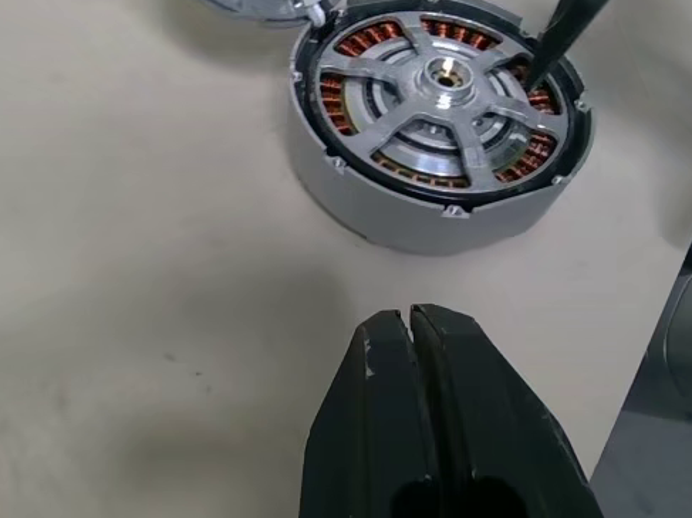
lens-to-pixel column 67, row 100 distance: 17 cm
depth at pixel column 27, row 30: 18 cm
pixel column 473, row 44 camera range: 18 cm
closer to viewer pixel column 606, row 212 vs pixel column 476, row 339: pixel column 476, row 339
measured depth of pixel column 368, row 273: 16 cm
